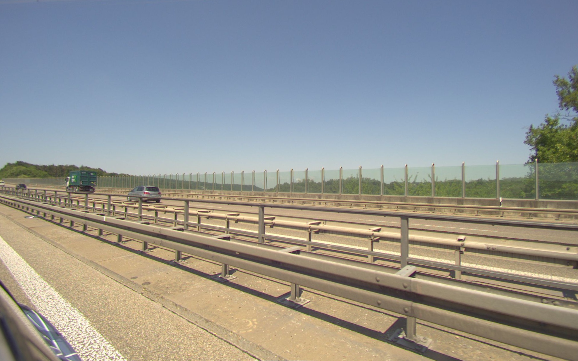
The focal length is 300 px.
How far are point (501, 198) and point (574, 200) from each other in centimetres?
346

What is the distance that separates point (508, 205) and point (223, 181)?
3043 cm

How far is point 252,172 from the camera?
35.8 m

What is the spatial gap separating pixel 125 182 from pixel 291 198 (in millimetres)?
44311

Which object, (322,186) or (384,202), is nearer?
(384,202)

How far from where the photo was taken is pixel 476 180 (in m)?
20.7

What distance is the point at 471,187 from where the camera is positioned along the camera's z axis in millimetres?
20933

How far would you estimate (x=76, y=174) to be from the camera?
2074 inches

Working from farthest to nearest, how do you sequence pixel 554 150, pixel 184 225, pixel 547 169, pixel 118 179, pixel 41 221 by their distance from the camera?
pixel 118 179, pixel 554 150, pixel 547 169, pixel 41 221, pixel 184 225

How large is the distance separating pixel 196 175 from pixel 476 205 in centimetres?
3485

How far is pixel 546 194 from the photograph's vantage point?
826 inches

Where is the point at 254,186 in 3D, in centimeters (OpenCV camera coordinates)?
(-358, 84, 3592)

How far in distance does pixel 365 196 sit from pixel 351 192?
6.50 m

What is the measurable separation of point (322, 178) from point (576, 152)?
18.1 metres

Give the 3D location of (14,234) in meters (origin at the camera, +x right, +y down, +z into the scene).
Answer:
(-8.20, 1.61, 9.12)

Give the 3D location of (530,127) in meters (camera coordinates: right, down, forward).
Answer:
(30.38, -6.26, 37.10)

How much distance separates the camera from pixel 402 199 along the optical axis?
23809 millimetres

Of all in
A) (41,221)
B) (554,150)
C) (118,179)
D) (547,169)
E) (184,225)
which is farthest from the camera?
(118,179)

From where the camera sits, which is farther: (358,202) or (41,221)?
(358,202)

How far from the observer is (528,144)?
3933cm

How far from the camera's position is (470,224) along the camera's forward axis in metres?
14.6

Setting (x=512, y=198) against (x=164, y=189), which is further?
(x=164, y=189)

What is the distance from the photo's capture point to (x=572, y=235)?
11087 millimetres
